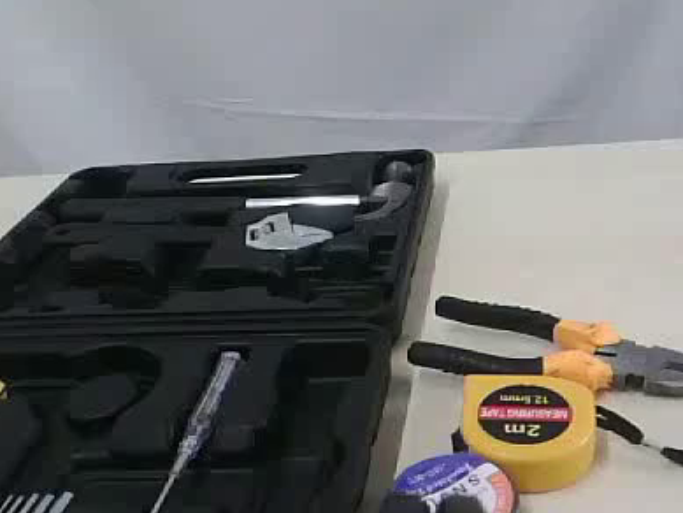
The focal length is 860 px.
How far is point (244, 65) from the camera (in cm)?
102.1
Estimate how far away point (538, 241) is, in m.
0.527
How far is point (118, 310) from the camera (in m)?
0.473
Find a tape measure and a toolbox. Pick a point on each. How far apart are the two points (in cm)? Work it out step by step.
Tape measure: at (531, 424), depth ≈ 36.7 cm
Toolbox: at (104, 306), depth ≈ 47.7 cm
Gap in the image plane ≈ 22.5 cm
Depth gap = 47.7 - 36.7 = 11.0 cm
Straight-line distance = √(gap in the image plane² + depth gap²) = √(22.5² + 11.0²) = 25.0 cm
